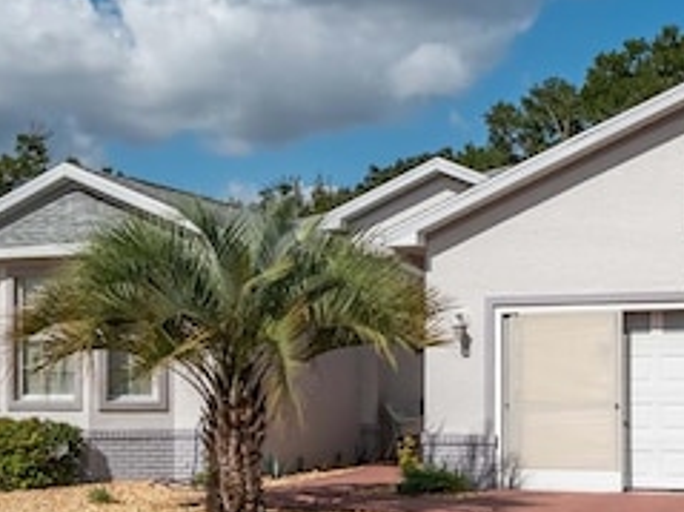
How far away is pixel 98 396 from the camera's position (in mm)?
17273

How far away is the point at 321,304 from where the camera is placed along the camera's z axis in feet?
41.2

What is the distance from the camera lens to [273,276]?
12.2 metres

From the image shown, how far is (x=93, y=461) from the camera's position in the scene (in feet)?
56.2

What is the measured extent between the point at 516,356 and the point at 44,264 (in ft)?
21.7

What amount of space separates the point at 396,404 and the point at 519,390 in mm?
4933

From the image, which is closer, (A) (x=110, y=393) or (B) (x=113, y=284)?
(B) (x=113, y=284)

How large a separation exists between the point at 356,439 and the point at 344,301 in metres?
7.96

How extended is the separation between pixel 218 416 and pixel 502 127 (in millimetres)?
37601

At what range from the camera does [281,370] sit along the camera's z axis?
472 inches

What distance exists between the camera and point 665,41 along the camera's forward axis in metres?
45.3

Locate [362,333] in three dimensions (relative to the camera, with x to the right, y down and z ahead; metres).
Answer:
(0.21, 0.78, 12.49)

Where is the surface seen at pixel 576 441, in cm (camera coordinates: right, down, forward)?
(300, 238, 1566)

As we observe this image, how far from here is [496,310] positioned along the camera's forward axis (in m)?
16.1

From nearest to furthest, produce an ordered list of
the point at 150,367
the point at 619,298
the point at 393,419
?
the point at 150,367, the point at 619,298, the point at 393,419

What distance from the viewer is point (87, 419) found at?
17277mm

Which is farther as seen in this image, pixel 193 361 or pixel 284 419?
pixel 284 419

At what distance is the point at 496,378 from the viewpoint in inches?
632

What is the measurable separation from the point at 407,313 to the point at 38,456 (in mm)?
6025

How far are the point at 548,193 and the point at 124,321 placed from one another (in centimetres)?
608

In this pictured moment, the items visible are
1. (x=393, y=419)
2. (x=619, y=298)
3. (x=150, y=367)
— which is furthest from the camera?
(x=393, y=419)

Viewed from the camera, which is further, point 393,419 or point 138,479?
point 393,419

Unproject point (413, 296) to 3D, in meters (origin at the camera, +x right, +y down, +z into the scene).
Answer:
(0.76, 0.42, 13.08)
